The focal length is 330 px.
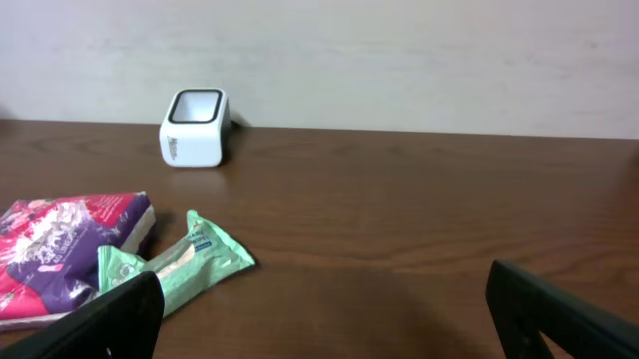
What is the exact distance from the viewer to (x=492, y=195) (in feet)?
1.38

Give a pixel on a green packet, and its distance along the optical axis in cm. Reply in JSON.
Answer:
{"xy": [175, 264], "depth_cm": 26.4}

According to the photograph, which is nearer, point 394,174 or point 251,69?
point 394,174

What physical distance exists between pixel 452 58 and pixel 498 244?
32.9 centimetres

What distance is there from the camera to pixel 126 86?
58.7cm

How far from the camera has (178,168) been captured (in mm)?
478

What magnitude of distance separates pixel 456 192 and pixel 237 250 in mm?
294

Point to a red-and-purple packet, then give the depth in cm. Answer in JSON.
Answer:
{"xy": [61, 249], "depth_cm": 25.7}

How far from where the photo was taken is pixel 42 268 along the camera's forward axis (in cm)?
24.2

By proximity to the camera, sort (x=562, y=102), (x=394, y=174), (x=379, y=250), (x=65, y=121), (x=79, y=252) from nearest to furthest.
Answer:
(x=79, y=252)
(x=379, y=250)
(x=394, y=174)
(x=562, y=102)
(x=65, y=121)

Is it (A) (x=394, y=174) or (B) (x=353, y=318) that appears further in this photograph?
(A) (x=394, y=174)

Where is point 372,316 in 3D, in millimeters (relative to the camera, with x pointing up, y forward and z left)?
(-116, 269, -47)

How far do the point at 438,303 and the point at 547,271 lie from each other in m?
0.12

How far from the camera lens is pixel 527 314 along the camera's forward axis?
7.7cm

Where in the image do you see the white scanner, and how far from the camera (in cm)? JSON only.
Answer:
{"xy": [194, 128], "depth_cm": 45.1}

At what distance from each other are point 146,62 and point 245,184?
0.32 metres

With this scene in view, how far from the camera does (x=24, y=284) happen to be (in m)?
0.23

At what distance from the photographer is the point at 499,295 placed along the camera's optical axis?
8.8 centimetres

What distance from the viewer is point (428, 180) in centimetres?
45.2

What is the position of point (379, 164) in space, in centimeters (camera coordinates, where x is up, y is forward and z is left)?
(2.2, 49.4, -9.6)
